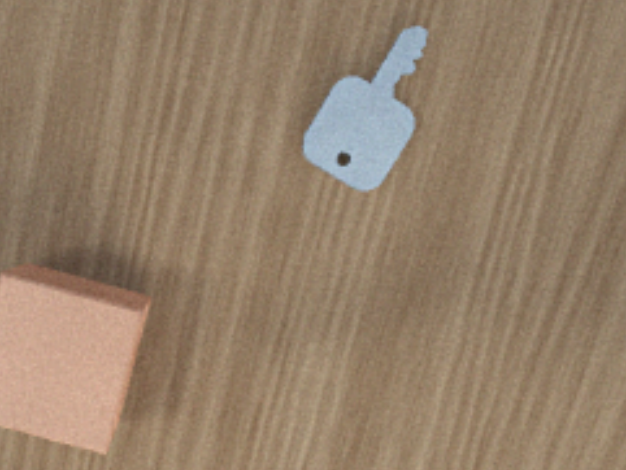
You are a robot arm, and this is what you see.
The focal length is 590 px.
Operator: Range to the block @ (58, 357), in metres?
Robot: 0.142
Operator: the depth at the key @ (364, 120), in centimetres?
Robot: 17.6
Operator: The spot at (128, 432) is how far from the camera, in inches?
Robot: 6.7
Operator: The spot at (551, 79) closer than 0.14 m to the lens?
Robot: no
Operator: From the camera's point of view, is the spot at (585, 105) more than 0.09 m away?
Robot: yes
